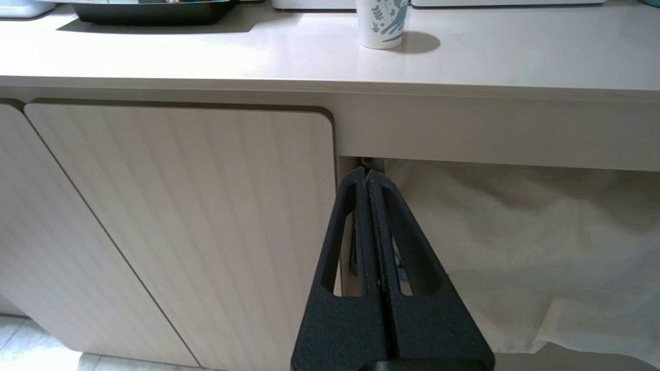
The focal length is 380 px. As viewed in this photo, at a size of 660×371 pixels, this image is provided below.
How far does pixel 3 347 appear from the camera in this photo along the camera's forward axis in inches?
45.24

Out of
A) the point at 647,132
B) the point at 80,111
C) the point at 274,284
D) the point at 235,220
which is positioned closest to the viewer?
the point at 647,132

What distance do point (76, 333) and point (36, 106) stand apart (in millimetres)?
770

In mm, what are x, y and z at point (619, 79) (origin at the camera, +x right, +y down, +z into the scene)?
(297, -109, 381)

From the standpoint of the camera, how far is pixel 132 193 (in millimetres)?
566

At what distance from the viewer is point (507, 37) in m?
0.476

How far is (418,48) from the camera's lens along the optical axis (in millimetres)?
460

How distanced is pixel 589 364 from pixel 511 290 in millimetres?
244

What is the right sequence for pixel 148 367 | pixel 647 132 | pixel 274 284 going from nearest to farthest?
pixel 647 132
pixel 274 284
pixel 148 367

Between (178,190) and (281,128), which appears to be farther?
(178,190)

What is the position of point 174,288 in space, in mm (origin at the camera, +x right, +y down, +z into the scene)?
(-308, 203, 739)

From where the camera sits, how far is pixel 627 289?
0.649 m

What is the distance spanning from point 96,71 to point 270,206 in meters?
0.269

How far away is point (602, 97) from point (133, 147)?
1.813 feet

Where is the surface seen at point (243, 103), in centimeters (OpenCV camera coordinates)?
(-10.1, -9.6, 44.4)

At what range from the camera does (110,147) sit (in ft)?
1.671

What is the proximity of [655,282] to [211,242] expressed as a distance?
762 millimetres

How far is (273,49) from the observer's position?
478 millimetres

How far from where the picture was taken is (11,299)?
904 millimetres

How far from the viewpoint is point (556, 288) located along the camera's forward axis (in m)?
0.691

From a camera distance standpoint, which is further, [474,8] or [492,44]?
[474,8]

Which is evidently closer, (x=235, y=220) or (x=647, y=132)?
(x=647, y=132)

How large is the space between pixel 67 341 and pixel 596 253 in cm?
130.9
